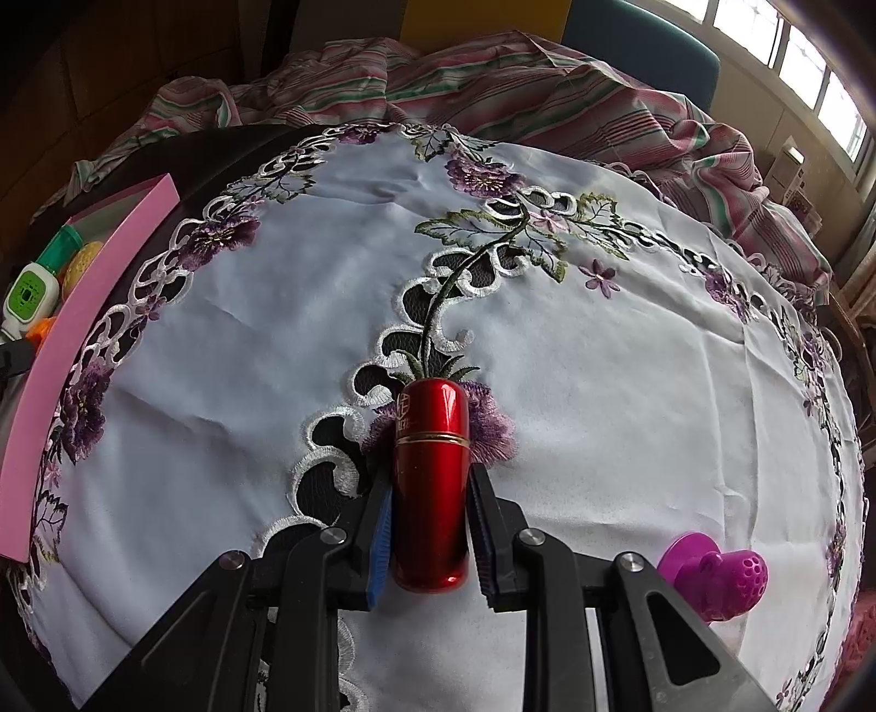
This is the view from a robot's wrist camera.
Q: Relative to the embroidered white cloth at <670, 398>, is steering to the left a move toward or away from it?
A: away from
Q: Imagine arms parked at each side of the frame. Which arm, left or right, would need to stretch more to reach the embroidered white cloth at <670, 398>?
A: left
